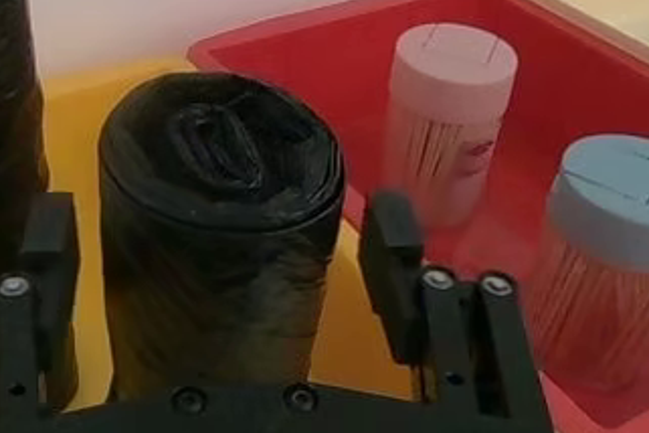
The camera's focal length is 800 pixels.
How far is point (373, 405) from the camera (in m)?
0.117
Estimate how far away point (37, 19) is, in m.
0.375
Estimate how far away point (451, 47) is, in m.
0.354
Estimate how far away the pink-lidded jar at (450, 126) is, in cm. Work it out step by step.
True size ≈ 4.9 cm
Edge pixels: (388, 111), (496, 138)
Apparent size = √((496 − 388)² + (138 − 111)²) = 111 px
Depth = focal length × true size ÷ apparent size = 800 × 4.9 ÷ 111 = 35.3 cm
